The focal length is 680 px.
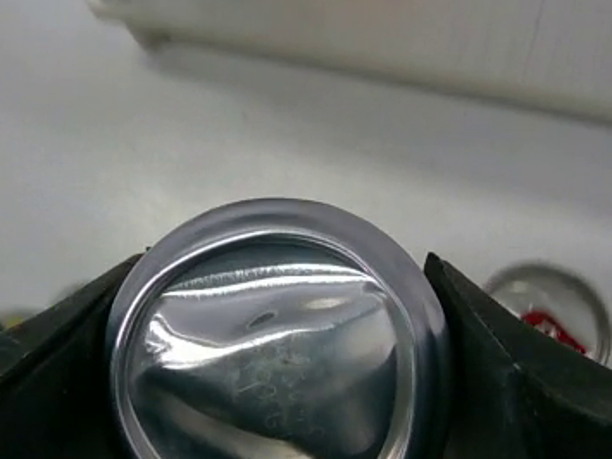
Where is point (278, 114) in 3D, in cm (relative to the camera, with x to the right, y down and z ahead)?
(-1.8, -7.4, 43.5)

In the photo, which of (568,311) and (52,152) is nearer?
(568,311)

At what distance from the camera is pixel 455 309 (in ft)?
0.381

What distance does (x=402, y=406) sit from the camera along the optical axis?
0.357 feet

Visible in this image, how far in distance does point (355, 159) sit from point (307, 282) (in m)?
0.311

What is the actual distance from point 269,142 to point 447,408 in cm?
33.3

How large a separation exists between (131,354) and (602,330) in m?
0.193

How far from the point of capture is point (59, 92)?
1.531ft

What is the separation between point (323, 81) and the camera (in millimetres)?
436

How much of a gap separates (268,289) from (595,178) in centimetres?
33.1

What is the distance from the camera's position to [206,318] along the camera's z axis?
4.46 inches

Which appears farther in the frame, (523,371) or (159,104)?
(159,104)

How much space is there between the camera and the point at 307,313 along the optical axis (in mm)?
111

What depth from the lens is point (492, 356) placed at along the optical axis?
3.67 inches

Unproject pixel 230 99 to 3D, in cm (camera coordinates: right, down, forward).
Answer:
(-5.0, -8.6, 44.4)

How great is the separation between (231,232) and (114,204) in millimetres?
337

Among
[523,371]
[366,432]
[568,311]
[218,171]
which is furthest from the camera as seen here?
[218,171]

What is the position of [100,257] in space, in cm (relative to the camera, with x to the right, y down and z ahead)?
(-12.9, 1.8, 42.9)

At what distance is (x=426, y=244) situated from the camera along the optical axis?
39.8 centimetres

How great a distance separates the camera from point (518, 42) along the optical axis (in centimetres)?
35.2

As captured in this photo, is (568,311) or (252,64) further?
(252,64)

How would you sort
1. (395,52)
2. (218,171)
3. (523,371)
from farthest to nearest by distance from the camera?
(218,171) > (395,52) > (523,371)

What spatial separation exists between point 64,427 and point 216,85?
37.0 centimetres
